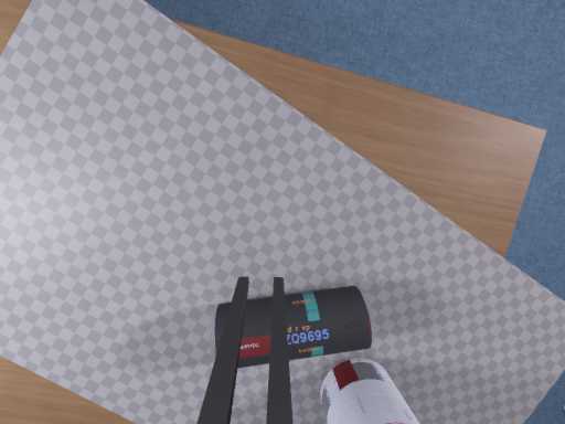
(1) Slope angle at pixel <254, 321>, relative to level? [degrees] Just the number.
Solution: 45
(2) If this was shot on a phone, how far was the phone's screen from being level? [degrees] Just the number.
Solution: 8
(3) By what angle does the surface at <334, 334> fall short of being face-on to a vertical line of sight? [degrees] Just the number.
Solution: 6
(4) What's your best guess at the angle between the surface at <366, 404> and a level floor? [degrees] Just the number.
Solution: 90
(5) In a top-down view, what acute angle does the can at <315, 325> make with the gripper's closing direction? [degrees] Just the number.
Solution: 7
